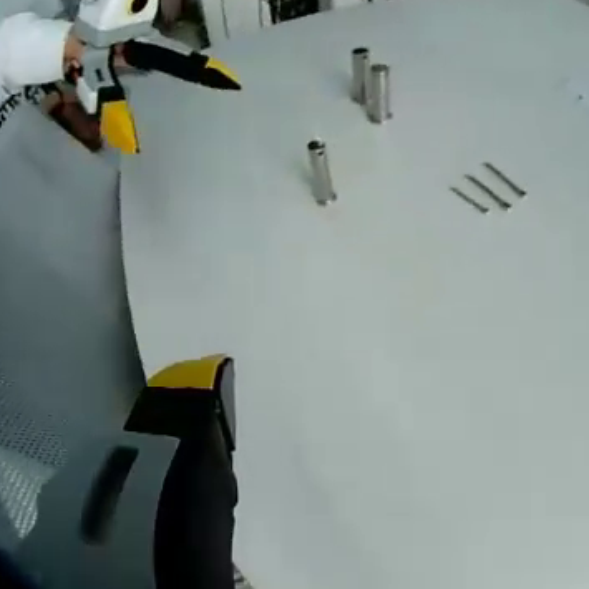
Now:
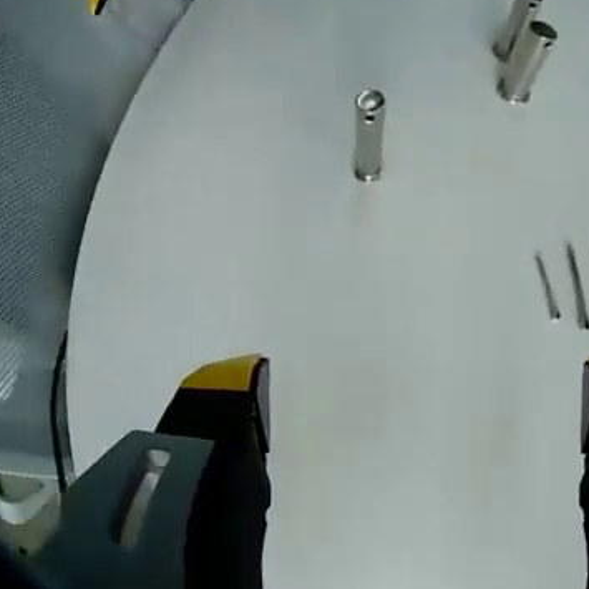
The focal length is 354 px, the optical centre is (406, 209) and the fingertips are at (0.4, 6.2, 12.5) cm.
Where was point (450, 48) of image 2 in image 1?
[321, 111]
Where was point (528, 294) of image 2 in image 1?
[458, 208]
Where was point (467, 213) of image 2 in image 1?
[397, 189]
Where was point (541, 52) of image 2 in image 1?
[385, 82]
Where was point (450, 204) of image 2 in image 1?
[385, 190]
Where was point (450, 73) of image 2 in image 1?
[331, 124]
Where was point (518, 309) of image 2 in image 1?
[460, 218]
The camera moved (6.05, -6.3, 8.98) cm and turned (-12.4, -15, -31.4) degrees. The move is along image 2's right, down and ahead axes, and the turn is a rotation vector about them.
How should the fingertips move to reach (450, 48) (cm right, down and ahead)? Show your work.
Same point in image 1: (321, 111)
Lens distortion: too large to triangulate
Depth ≈ 26.1 cm
Right of the camera ≈ 3.5 cm
Down from the camera ≈ -12.8 cm
From the fingertips = (right, down, depth) - fingertips = (3.5, -12.8, 26.1) - (0.4, 6.2, 12.5) = (3.1, -19.0, 13.6) cm
Between the fingers? no
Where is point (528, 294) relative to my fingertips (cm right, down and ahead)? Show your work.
Same point in image 1: (458, 208)
Lens distortion: small
With the camera's turn undone = (458, 208) rotated by (12.4, 15, 31.4) degrees = (570, 187)
Shift in y = 187 - 294 = -107 px
Pixels from centre = 187 - 209 = -22 px
Depth = (focal length * move down - pixels from centre * move ahead) / shift = (354 * (-6.3) - (-22) * 8.98) / (-107) = (-2230.2 - (-197.56)) / (-107) = -2032.64 / (-107) = 19.0 cm
Right of the camera ≈ 7.0 cm
Down from the camera ≈ 4.9 cm
From the fingertips = (right, down, depth) - fingertips = (7.0, 4.9, 19.0) - (0.4, 6.2, 12.5) = (6.6, -1.3, 6.5) cm
Between the fingers? no
